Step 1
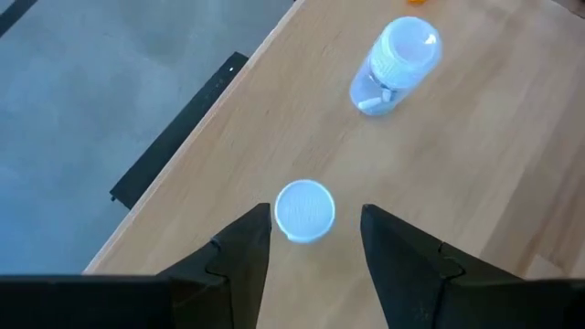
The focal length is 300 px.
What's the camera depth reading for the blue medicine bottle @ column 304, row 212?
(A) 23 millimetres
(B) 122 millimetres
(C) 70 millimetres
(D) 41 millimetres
B
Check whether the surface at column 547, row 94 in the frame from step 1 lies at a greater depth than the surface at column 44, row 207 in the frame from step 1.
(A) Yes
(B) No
B
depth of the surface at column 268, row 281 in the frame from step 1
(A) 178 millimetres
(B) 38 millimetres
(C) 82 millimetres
A
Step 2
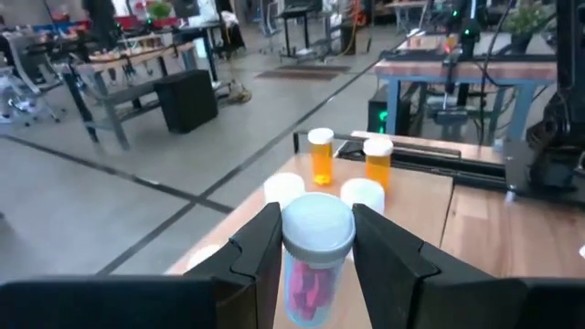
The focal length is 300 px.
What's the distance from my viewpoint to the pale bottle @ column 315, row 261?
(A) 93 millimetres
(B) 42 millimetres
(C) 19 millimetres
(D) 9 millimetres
A
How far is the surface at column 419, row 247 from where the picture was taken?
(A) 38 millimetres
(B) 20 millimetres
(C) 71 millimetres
C
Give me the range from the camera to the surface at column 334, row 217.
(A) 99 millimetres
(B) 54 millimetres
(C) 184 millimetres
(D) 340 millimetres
A
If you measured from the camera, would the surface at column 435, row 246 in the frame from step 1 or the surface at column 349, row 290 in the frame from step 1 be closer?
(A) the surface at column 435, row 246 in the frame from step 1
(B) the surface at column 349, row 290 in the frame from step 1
A
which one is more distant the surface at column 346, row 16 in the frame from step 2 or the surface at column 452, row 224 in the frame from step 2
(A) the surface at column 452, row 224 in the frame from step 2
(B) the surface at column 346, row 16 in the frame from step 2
B
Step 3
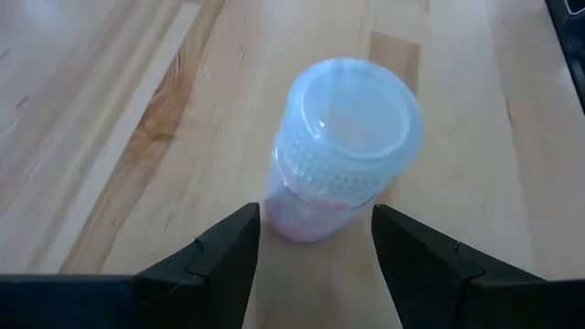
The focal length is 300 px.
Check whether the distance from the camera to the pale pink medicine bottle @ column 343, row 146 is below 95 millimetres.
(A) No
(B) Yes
B
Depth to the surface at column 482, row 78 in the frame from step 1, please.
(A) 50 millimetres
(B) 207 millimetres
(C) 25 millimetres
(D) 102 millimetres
B
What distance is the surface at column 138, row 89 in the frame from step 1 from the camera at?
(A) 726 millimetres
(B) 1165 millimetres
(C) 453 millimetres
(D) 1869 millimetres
B
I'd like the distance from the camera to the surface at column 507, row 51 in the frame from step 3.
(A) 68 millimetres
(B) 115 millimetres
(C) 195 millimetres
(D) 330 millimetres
C
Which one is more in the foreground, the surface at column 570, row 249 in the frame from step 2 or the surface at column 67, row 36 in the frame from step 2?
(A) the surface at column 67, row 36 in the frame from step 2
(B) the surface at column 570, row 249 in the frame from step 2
B
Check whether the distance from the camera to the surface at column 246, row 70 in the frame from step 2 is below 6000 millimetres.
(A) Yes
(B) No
A
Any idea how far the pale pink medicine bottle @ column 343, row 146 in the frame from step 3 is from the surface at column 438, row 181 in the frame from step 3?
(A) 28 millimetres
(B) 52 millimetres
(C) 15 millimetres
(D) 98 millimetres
D
